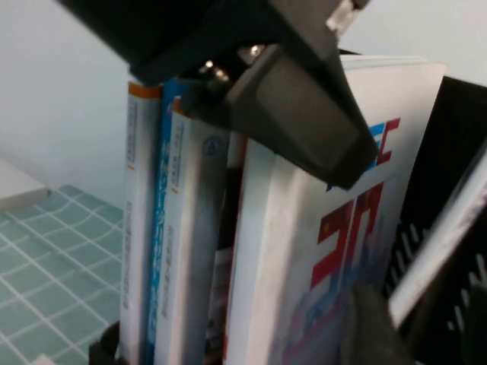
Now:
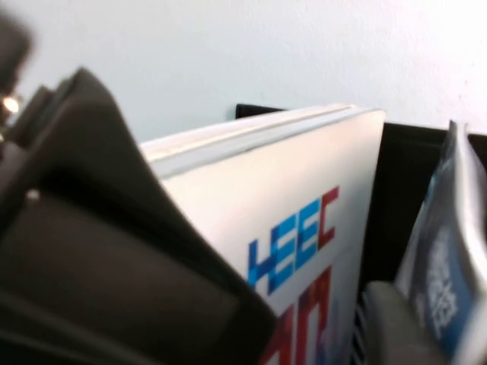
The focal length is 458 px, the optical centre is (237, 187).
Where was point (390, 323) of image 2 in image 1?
on the gripper
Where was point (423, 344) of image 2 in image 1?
on the gripper
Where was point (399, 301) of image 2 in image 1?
on the gripper
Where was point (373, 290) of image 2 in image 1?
on the gripper
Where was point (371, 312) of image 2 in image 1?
on the gripper
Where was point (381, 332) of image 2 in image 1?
on the gripper
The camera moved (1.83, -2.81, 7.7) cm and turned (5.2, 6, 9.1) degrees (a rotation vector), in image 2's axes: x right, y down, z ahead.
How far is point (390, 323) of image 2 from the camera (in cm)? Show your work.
Match in image 1: it moves with the camera, so can't triangulate
Depth ≈ 9.0 cm
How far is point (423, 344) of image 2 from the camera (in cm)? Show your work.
Match in image 1: it moves with the camera, so can't triangulate
Depth ≈ 8.3 cm
